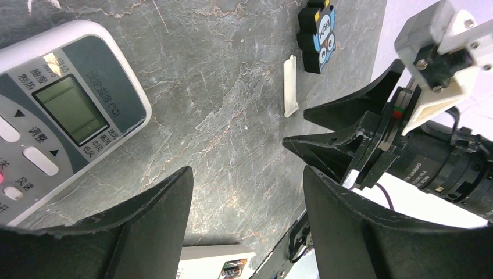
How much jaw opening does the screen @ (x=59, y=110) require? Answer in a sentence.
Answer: Side to side, the width of the screen @ (x=59, y=110) is about 1.5cm.
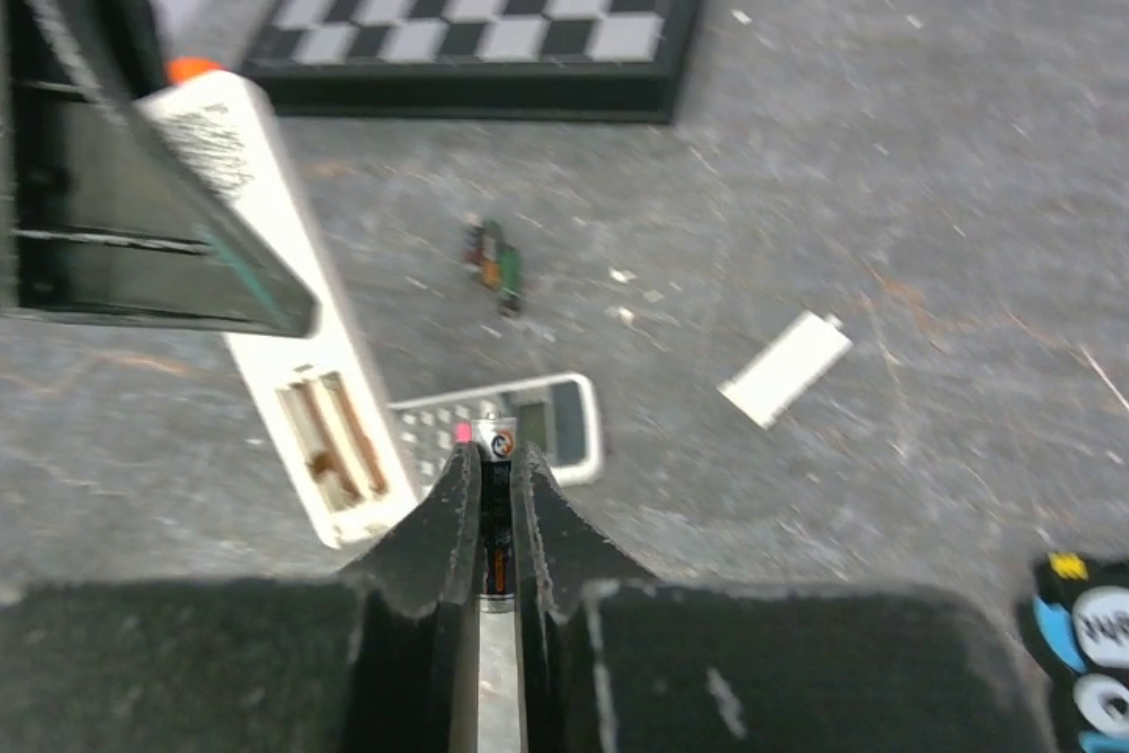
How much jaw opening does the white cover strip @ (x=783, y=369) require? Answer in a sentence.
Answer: Side to side, the width of the white cover strip @ (x=783, y=369) is about 2.7cm.
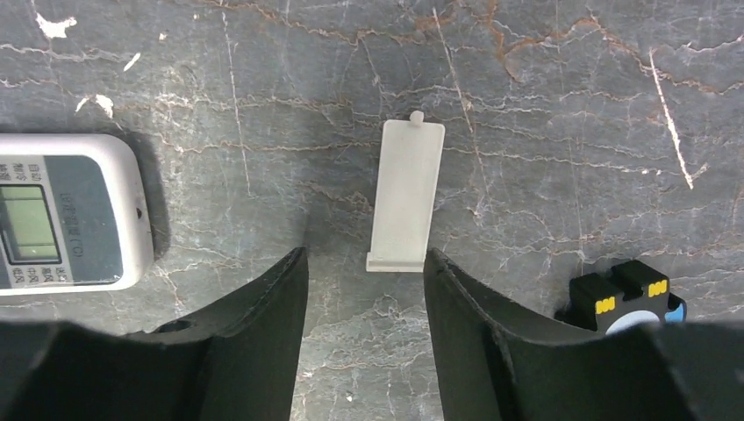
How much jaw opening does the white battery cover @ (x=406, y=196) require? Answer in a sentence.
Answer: Side to side, the width of the white battery cover @ (x=406, y=196) is about 2.4cm.
